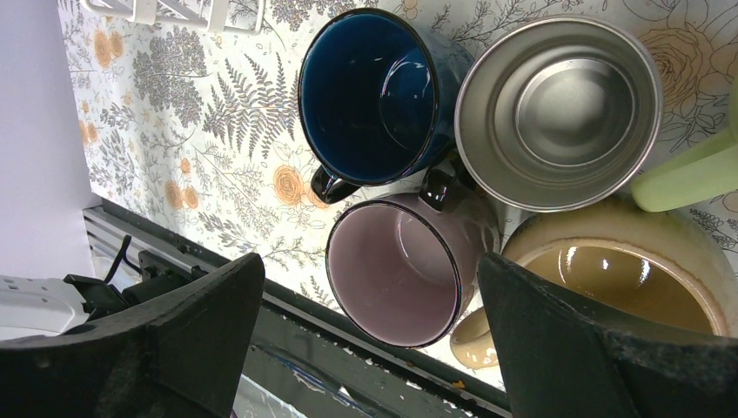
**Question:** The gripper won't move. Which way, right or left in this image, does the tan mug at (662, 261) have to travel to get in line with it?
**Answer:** left

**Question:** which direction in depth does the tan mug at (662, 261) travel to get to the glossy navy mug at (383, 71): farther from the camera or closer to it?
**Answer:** farther

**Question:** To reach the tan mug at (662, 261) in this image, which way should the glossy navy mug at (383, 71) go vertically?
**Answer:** down

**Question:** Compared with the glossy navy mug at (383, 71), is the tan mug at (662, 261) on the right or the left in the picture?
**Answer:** right

